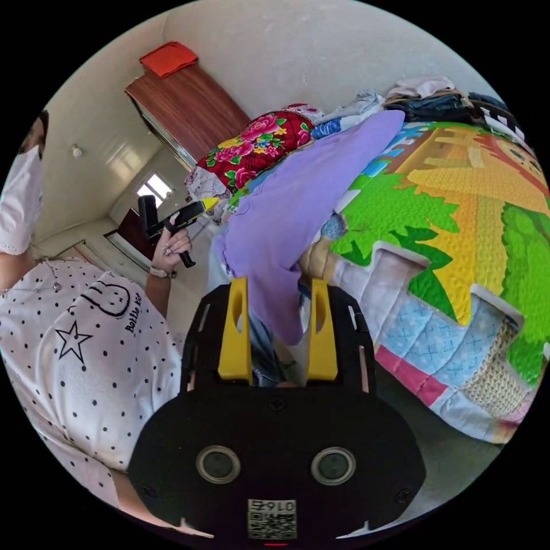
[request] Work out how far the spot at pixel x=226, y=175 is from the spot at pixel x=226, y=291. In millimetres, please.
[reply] 885 millimetres
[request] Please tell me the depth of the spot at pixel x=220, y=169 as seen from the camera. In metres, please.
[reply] 0.768 metres
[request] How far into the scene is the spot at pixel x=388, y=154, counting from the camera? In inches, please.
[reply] 7.5 inches
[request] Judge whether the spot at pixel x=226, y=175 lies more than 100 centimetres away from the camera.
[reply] Nope
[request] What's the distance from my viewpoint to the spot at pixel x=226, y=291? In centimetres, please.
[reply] 9.8 centimetres
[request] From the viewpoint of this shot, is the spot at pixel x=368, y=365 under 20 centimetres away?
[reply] Yep
